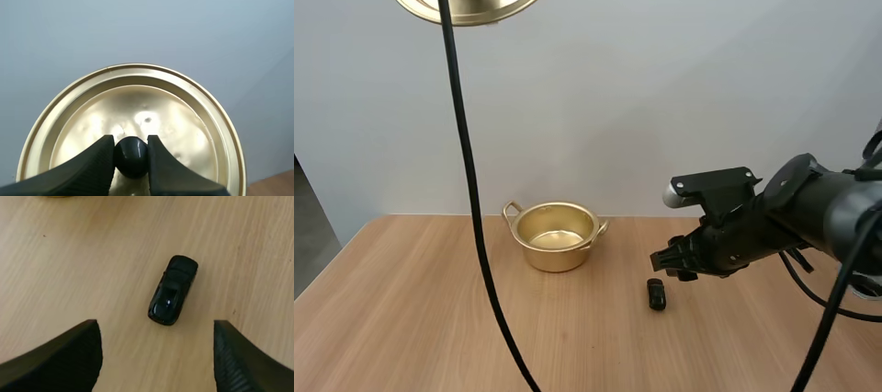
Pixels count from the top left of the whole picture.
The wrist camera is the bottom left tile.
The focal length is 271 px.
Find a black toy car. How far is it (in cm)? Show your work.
Position in the image: (173, 289)
Endpoints: (158, 323), (187, 257)
Size in pixels = sqrt((187 - 158)^2 + (323 - 257)^2) = 72 px
Real size: about 6.7 cm
Distance = focal length * real size / size in pixels = 271 * 6.7 / 72 = 25.2 cm
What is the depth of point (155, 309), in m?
0.23
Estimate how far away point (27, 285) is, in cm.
26.4
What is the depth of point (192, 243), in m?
0.28
